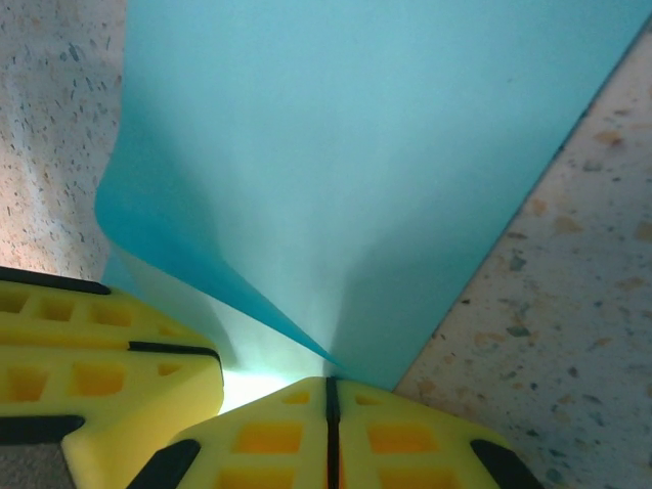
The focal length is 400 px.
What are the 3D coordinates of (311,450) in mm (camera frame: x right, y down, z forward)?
(-2, 31, 59)

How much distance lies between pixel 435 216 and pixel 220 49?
55 mm

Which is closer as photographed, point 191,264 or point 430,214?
point 430,214

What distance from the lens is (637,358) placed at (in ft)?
0.185

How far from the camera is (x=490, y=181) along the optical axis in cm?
6.0

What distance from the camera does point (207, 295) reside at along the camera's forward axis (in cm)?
10.9

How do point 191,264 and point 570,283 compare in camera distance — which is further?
point 191,264

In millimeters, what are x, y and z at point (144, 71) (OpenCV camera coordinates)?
(-43, -42, 96)

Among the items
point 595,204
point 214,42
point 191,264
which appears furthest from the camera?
point 191,264

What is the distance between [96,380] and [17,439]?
21 millimetres

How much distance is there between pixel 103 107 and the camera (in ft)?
0.360

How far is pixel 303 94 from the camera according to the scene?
0.242 ft

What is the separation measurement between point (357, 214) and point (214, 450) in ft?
0.150

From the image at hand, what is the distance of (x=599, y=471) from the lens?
6.4cm

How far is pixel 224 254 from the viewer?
0.099 metres

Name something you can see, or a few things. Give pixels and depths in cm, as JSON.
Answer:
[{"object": "paper", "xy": [357, 152], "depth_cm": 7.1}]

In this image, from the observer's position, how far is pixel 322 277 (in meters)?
0.084
